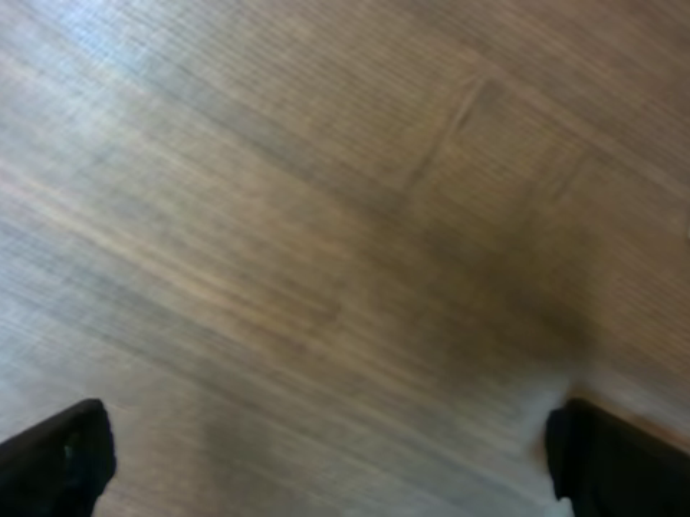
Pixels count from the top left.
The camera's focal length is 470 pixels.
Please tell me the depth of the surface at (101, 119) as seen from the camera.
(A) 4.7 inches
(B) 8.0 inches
A
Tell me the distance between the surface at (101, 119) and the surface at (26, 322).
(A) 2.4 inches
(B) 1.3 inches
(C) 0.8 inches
A
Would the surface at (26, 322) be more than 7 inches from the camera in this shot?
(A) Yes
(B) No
B
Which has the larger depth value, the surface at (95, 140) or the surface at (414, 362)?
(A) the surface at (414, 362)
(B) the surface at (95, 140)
A
